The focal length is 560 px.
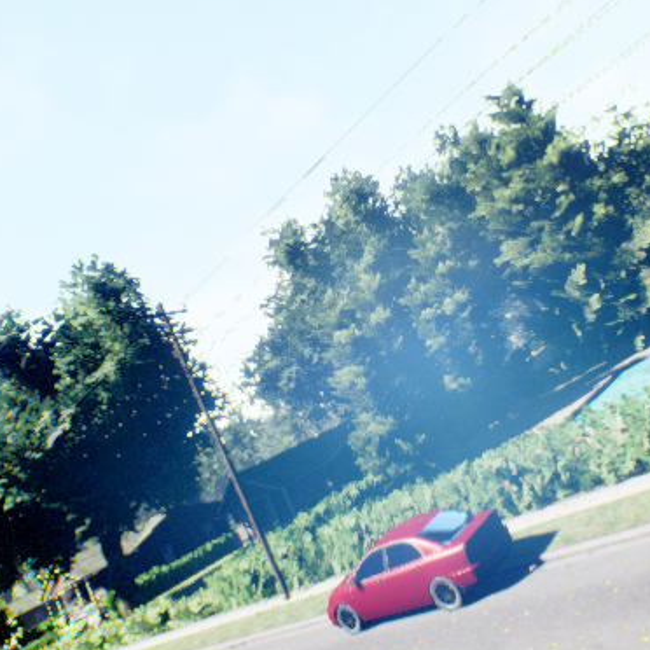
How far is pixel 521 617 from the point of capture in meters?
9.22

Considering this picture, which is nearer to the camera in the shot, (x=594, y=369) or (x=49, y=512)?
(x=49, y=512)

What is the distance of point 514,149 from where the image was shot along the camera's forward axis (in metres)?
45.4

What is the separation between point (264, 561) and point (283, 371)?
30.3m

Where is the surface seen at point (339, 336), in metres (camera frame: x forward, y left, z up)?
(32.70, -0.99, -0.60)

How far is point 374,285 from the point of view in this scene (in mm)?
36588

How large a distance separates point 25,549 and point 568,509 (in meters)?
38.8

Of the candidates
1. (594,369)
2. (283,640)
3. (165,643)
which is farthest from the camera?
(594,369)

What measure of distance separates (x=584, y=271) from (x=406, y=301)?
16043 millimetres

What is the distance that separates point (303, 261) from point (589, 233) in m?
26.2

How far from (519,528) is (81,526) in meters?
32.4

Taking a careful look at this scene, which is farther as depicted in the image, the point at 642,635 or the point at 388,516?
the point at 388,516

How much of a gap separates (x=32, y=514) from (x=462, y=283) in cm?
3396

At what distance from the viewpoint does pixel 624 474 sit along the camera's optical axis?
527 inches

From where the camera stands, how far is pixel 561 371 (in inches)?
2133

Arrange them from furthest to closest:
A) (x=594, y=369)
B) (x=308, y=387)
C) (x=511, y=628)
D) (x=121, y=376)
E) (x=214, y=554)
(x=214, y=554)
(x=308, y=387)
(x=594, y=369)
(x=121, y=376)
(x=511, y=628)

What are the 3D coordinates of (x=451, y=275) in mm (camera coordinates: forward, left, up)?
(44384, -10387, 4101)

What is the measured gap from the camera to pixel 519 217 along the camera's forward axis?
153ft

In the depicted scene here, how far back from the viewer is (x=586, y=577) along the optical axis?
367 inches

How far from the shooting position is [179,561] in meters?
54.5

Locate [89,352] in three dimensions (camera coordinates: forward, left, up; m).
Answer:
(37.07, 14.64, -1.62)

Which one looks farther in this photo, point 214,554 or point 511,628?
point 214,554

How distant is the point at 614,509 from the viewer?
11.3m
